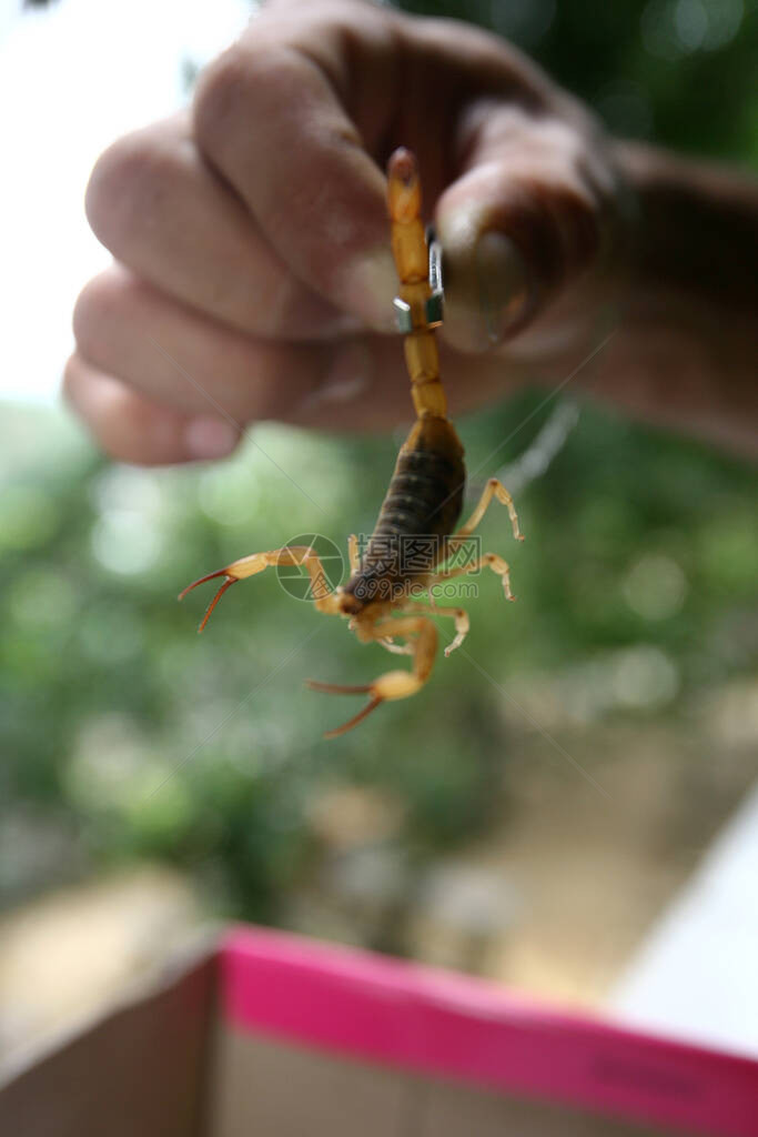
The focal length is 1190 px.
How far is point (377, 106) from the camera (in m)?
0.186
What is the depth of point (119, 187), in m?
0.171
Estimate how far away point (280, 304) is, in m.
0.179
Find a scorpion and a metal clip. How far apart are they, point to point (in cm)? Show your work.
Scorpion: at (407, 493), depth ≈ 15.6 cm
Metal clip: at (435, 295), depth ≈ 15.8 cm
Difference across the image ≈ 2.7 cm
Depth difference = 15.8 - 15.6 = 0.2 cm
Distance = √(difference across the image² + depth difference²) = √(2.7² + 0.2²) = 2.7 cm
